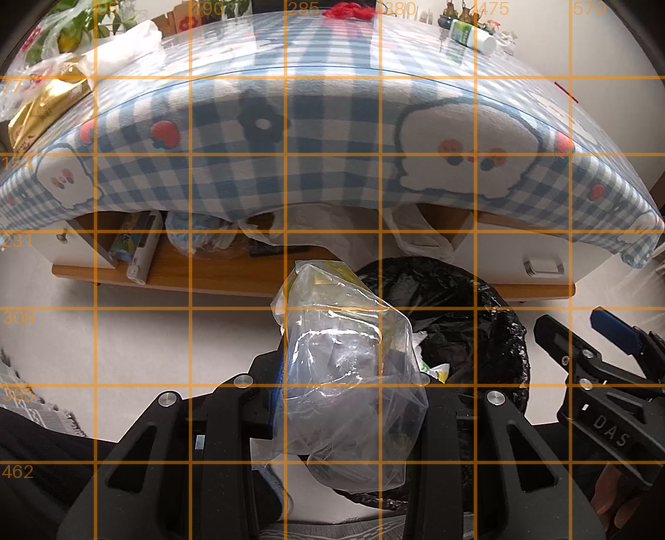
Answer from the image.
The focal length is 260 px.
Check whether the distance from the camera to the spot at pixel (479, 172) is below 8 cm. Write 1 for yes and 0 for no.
0
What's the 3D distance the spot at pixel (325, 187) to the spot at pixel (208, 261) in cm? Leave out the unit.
28.9
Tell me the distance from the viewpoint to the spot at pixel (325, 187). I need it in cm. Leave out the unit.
17.1
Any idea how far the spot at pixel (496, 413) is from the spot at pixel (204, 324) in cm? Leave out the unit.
55.0
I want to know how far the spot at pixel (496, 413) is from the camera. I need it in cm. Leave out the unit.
5.6
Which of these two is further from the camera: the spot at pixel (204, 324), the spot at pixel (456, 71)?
spot at pixel (204, 324)
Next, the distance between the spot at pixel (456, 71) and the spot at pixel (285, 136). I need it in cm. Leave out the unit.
13.2
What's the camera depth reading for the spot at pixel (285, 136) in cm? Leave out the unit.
13.0
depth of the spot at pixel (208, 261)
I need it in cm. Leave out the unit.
38.3
